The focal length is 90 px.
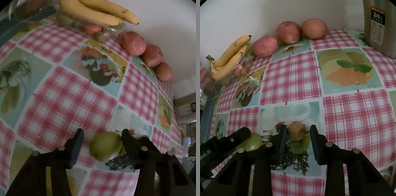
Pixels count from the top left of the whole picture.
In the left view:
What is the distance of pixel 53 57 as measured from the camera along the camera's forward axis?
0.453ft

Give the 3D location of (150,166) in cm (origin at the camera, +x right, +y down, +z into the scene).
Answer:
(3.9, 4.9, 4.6)

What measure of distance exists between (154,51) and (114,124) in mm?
257

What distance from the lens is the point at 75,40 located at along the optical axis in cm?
17.0

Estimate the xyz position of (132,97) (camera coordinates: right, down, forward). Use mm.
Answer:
(70, -2, 183)

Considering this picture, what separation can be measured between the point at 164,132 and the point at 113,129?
18.8 centimetres

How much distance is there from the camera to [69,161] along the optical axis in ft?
0.194

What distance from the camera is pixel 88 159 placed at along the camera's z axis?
0.367 feet

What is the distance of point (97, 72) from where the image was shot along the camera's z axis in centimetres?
16.4

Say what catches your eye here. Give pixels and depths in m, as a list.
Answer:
- checked tablecloth [63, 105]: 0.124 m
- green fruit [105, 145]: 0.101 m

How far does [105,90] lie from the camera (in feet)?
0.527

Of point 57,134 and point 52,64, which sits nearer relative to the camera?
point 57,134

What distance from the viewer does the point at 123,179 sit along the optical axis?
0.118 m

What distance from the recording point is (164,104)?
0.800ft

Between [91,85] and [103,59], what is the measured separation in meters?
0.072

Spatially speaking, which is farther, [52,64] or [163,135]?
[163,135]

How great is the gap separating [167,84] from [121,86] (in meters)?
0.287
